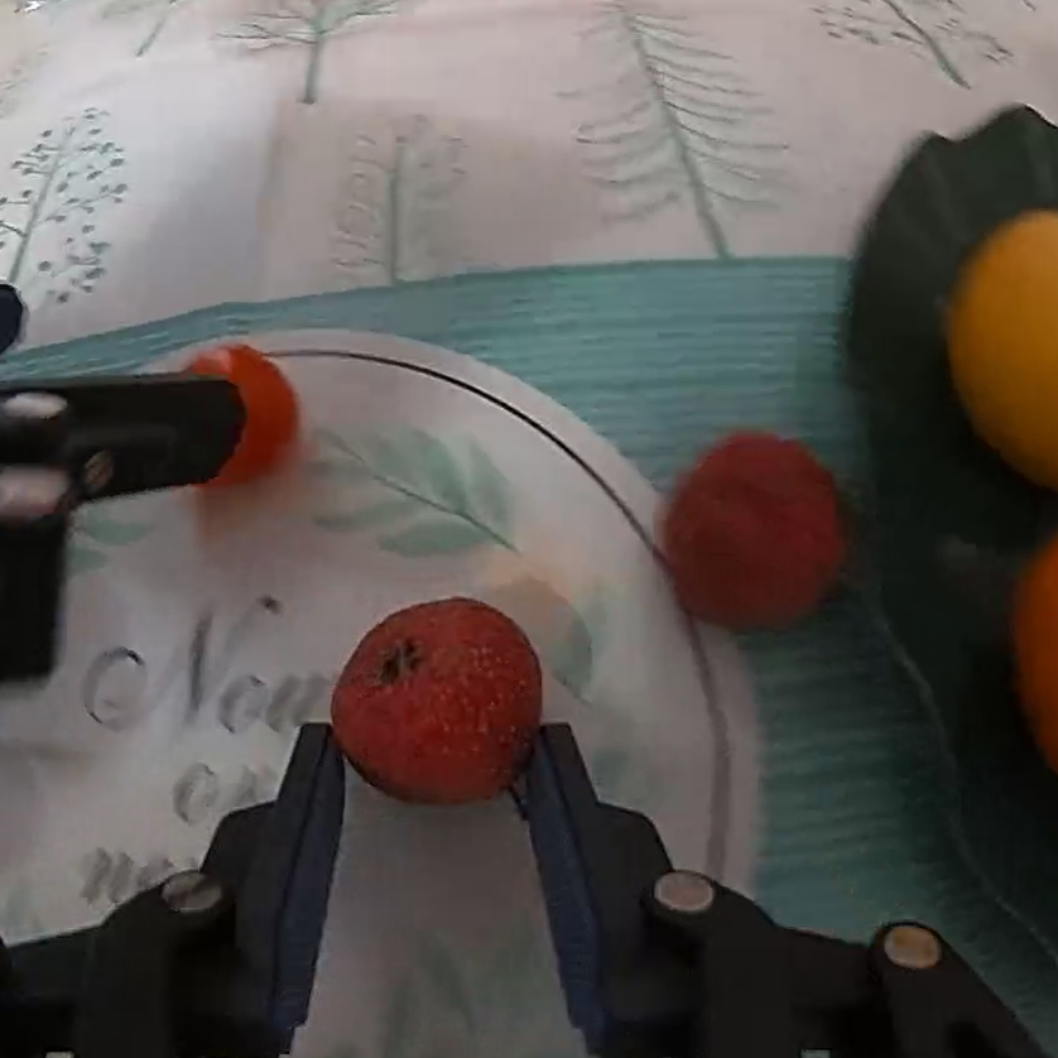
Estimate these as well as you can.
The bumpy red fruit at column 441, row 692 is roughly three centimetres across.
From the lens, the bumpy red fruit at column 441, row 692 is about eleven centimetres away.
